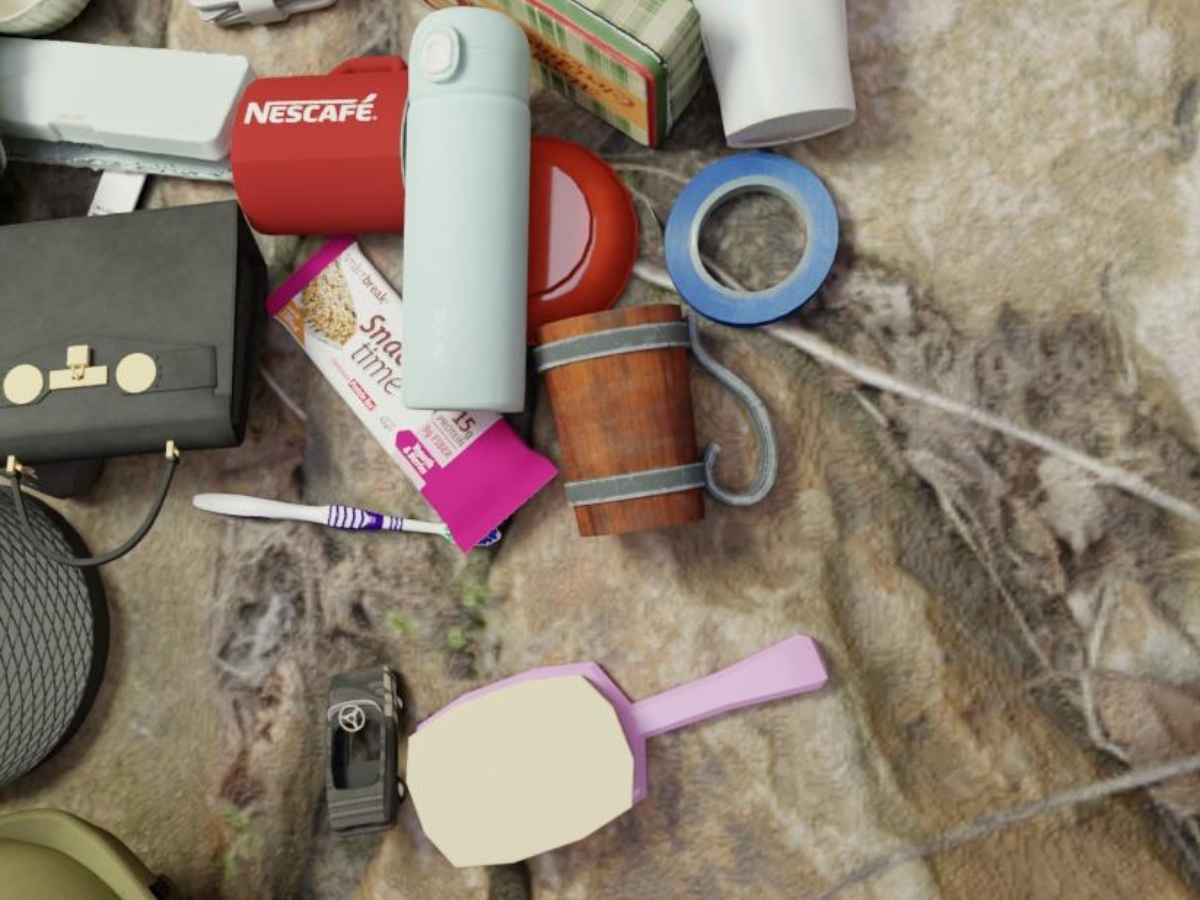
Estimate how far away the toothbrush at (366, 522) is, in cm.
76.9
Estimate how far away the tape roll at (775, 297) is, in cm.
72.6
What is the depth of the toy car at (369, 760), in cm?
72.7
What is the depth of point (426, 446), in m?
0.752
